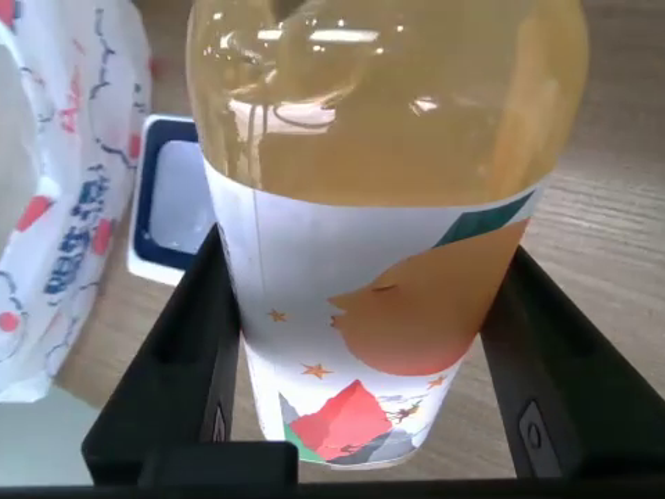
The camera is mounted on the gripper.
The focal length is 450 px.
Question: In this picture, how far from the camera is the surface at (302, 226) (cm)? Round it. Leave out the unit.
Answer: 7

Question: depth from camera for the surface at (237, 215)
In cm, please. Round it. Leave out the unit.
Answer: 8

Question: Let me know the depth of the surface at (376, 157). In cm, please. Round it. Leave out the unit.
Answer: 7

